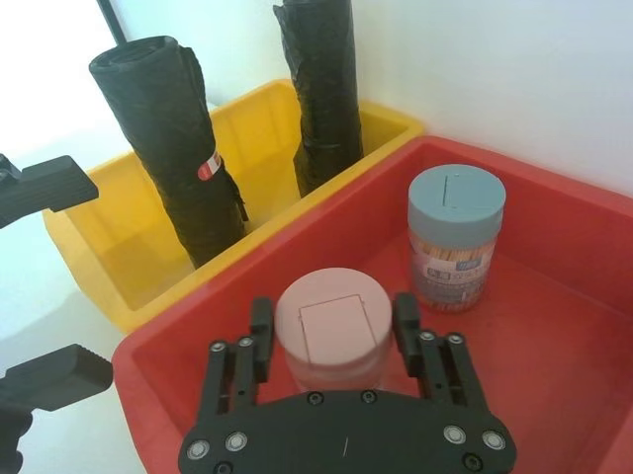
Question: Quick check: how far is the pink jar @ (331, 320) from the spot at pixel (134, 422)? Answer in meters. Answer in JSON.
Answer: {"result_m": 0.090}

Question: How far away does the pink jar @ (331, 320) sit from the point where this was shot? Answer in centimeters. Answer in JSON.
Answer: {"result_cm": 15.7}

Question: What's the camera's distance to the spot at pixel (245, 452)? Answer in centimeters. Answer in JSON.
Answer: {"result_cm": 10.3}

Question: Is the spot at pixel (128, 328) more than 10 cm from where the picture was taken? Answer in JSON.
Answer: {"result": true}

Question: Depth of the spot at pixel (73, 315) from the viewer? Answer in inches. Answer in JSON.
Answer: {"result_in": 11.6}

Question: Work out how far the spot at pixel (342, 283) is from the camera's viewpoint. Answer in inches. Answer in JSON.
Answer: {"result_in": 6.6}

